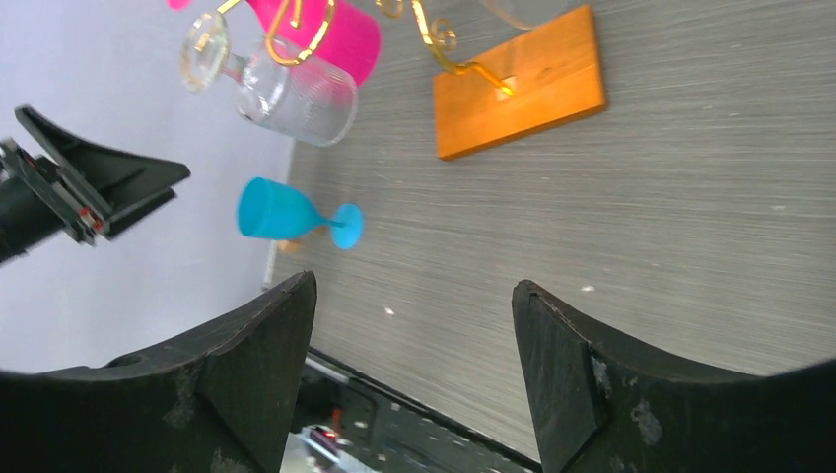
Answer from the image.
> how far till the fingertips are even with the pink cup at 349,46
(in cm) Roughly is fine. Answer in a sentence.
Looking down the gripper's axis, the fingertips are behind the pink cup at 349,46 by 31 cm.
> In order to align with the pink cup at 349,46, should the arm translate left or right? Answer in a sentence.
To grasp the pink cup at 349,46, the jaws have to slide left.
